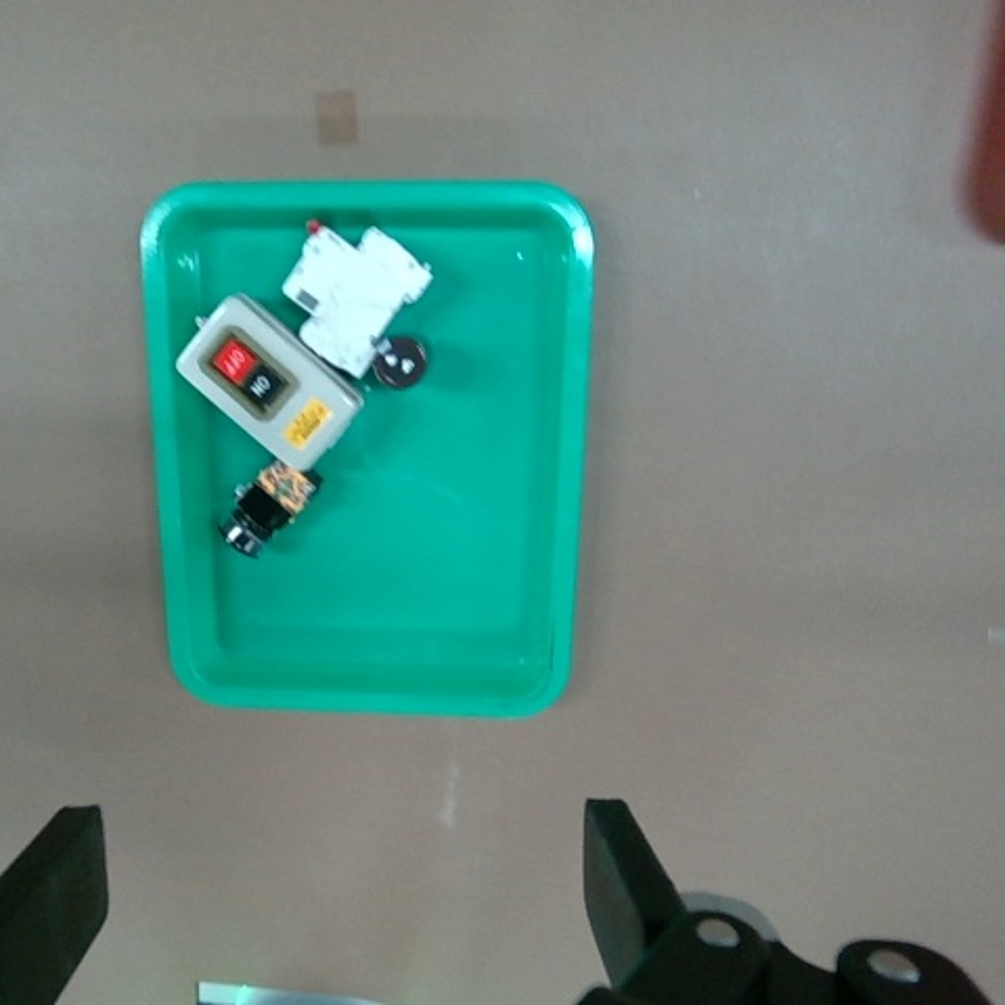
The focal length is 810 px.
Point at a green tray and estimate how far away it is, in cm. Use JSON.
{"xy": [419, 591], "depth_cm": 54.5}
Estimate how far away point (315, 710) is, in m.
0.55
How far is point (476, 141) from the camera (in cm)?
47.2
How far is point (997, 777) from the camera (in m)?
0.55
